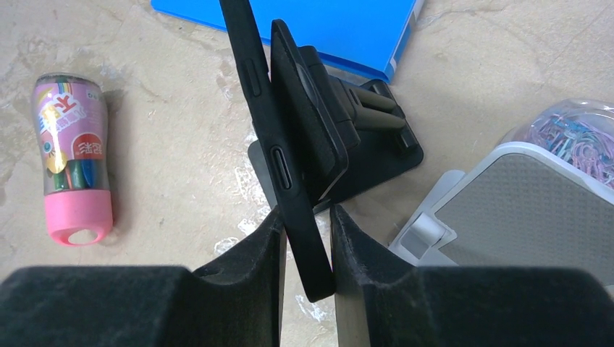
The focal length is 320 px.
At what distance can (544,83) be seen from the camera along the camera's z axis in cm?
21.0

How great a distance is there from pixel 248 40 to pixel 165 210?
17.9 cm

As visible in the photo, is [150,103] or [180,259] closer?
[180,259]

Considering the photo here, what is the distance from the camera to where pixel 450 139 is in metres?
0.22

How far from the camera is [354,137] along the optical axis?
11.7 cm

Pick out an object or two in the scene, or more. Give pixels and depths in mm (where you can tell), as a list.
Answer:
- black phone stand (365, 149)
- silver stand (520, 210): 114 mm

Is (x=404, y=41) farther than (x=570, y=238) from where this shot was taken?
Yes

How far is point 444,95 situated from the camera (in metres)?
0.22

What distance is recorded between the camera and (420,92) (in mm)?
225

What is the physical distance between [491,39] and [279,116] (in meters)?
0.18

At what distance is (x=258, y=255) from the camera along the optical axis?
8.5 cm

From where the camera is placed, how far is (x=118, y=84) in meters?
0.28

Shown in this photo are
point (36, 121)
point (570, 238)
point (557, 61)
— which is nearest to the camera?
point (570, 238)

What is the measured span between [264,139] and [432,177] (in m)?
0.14

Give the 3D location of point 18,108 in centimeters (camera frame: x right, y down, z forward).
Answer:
(-28.4, -6.8, 30.0)

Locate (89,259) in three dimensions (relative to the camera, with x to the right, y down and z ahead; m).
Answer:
(-0.191, 0.070, 0.266)

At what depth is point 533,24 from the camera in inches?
8.47

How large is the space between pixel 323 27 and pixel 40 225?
0.30 m
